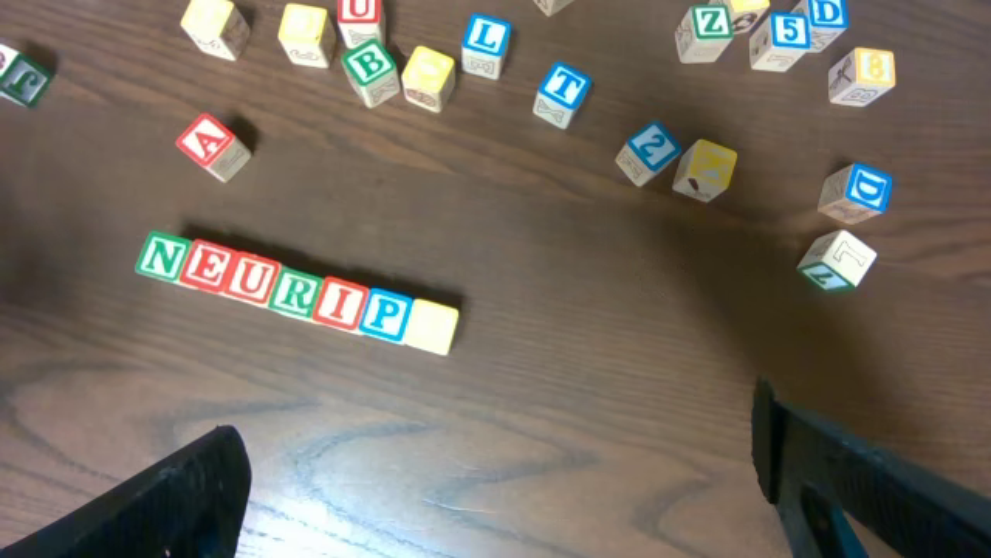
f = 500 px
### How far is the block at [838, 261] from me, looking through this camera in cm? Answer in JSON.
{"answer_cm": 34.6}

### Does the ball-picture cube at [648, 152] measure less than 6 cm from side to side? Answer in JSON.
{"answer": true}

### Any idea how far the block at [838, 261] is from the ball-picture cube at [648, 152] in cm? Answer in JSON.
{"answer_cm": 15.2}

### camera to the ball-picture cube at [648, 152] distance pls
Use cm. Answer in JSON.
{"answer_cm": 35.4}

